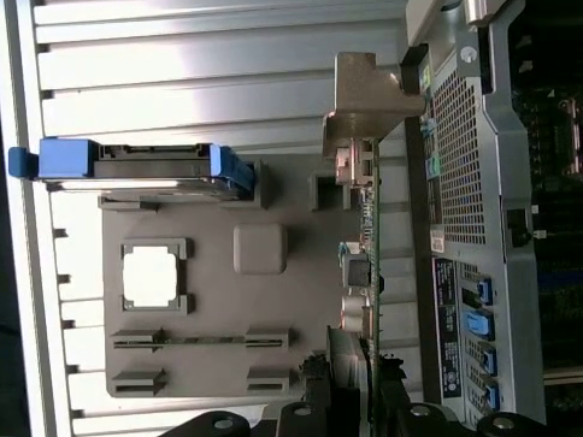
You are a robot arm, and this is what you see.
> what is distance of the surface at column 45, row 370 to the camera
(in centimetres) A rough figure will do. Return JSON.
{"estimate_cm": 42}
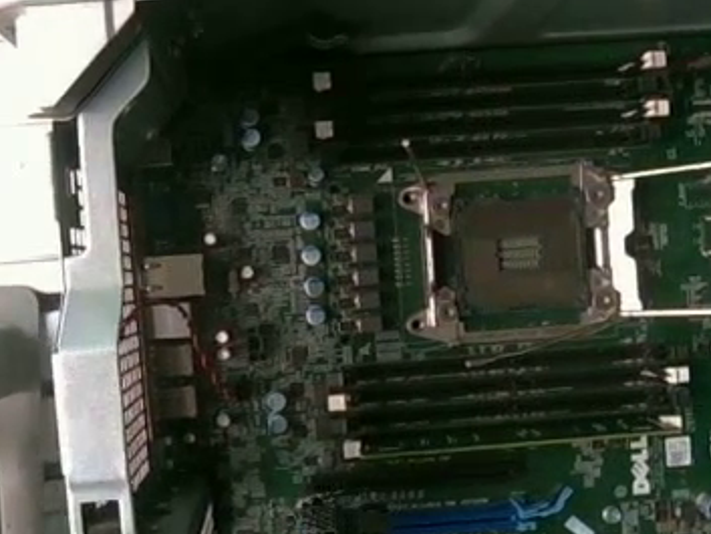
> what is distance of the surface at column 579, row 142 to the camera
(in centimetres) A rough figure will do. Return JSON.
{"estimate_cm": 36}
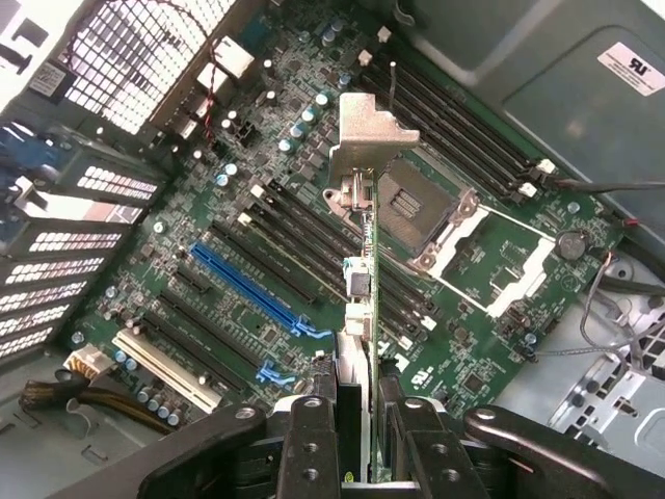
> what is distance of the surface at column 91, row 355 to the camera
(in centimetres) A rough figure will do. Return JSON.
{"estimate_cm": 28}
